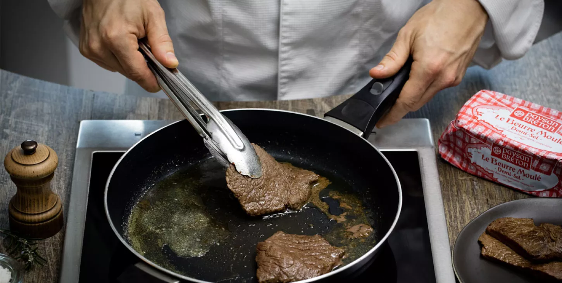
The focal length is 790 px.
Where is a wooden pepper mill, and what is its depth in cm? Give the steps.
Pixel: (33, 190)
Endpoints: (28, 140), (38, 237)
Size in the image = √((38 − 28)² + (237 − 140)²) = 98 px
Actual size ≈ 9.3 cm
Distance = focal length × actual size ÷ size in the image = 790 × 9.3 ÷ 98 = 75.0 cm
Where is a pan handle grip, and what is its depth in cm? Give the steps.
Pixel: (370, 102)
Endpoints: (342, 125), (412, 61)
Size in the image = √((412 − 342)² + (125 − 61)²) = 95 px
Actual size ≈ 10.1 cm
Distance = focal length × actual size ÷ size in the image = 790 × 10.1 ÷ 95 = 84.0 cm
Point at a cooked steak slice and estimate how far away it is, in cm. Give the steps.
Pixel: (271, 186)
Endpoints: (228, 187), (317, 179)
Size in the image = √((317 − 228)² + (187 − 179)²) = 89 px
Actual size ≈ 9.2 cm
Distance = focal length × actual size ÷ size in the image = 790 × 9.2 ÷ 89 = 81.7 cm
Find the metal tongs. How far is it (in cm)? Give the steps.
Pixel: (207, 125)
Endpoints: (138, 40), (259, 176)
Size in the image = √((259 − 138)² + (176 − 40)²) = 182 px
Actual size ≈ 18.7 cm
Distance = focal length × actual size ÷ size in the image = 790 × 18.7 ÷ 182 = 81.2 cm
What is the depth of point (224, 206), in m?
0.818
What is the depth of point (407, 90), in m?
0.858
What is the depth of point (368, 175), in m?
0.850
